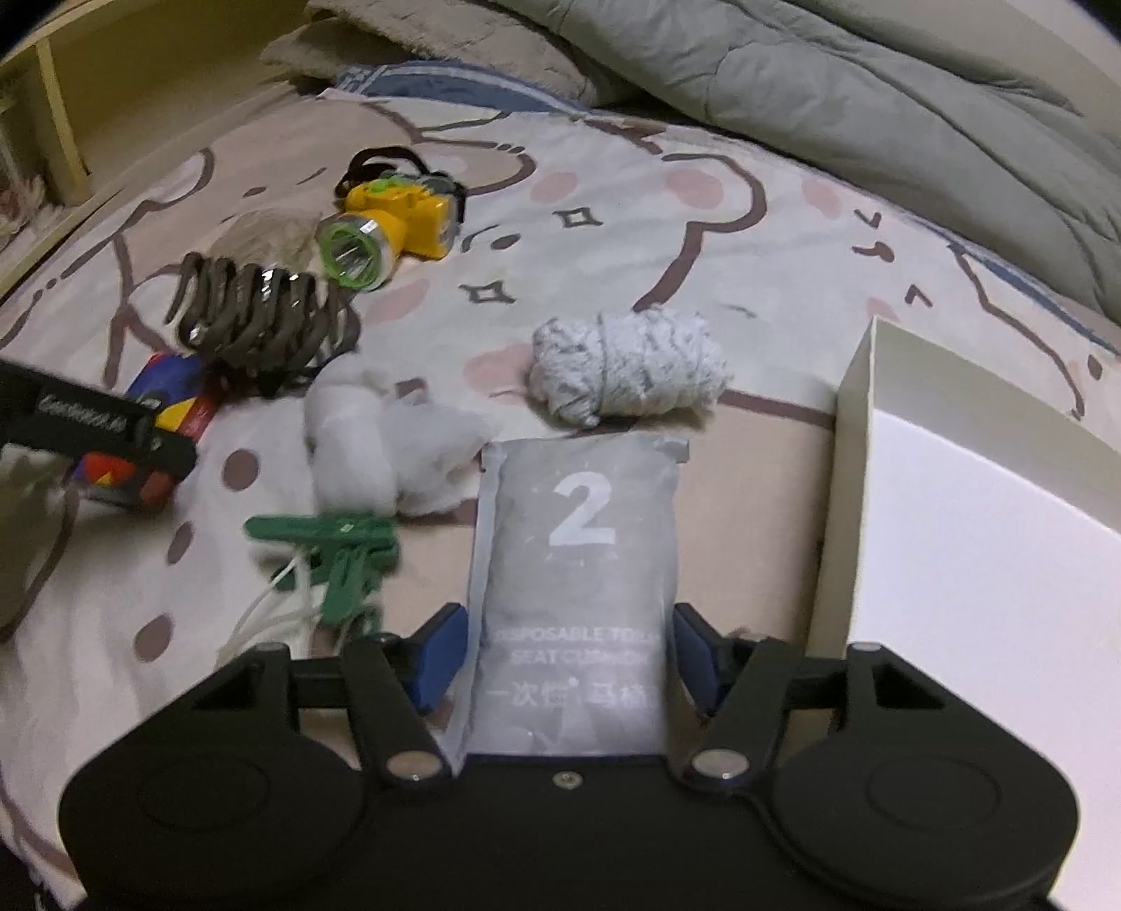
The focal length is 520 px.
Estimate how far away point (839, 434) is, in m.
0.210
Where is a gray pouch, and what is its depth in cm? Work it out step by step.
Position in the image: (574, 564)
Opposite edges: (468, 590), (671, 606)
Size in pixels = sqrt((671 - 468)^2 + (606 - 590)^2) = 204 px
True size ≈ 5.8 cm
Distance = focal length * true size / size in pixels = 520 * 5.8 / 204 = 14.8 cm
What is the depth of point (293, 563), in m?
0.156
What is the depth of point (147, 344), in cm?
23.1
